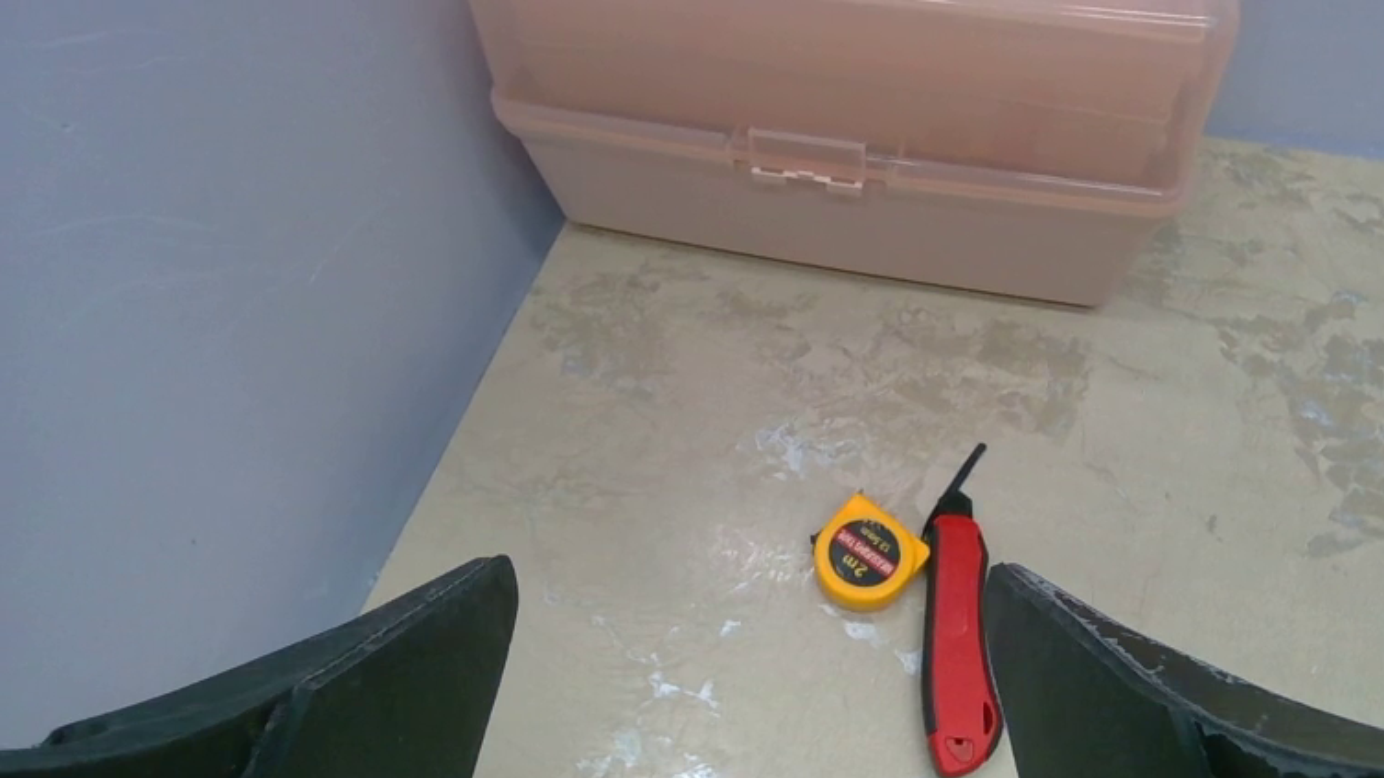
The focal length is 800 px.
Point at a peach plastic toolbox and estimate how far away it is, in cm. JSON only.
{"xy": [941, 142], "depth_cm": 44.1}
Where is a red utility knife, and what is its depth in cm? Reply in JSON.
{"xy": [964, 725], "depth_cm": 40.1}
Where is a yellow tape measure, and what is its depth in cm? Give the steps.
Position in the image: (872, 552)
Endpoints: (827, 596), (898, 521)
Size in pixels = √((898 − 827)² + (596 − 521)²) = 103 px
True size ≈ 5.9 cm
Depth = focal length × true size / size in pixels = 800 × 5.9 / 103 = 45.8 cm
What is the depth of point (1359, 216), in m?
0.568
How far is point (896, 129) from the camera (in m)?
0.441
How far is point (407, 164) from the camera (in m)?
0.473
